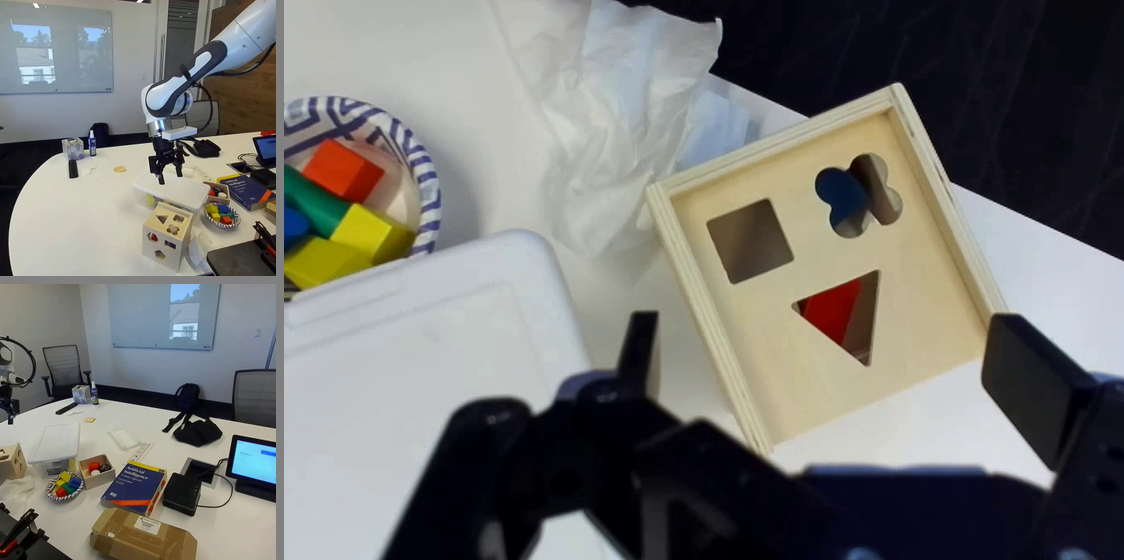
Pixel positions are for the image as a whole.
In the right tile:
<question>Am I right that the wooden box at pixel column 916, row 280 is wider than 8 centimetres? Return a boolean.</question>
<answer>true</answer>
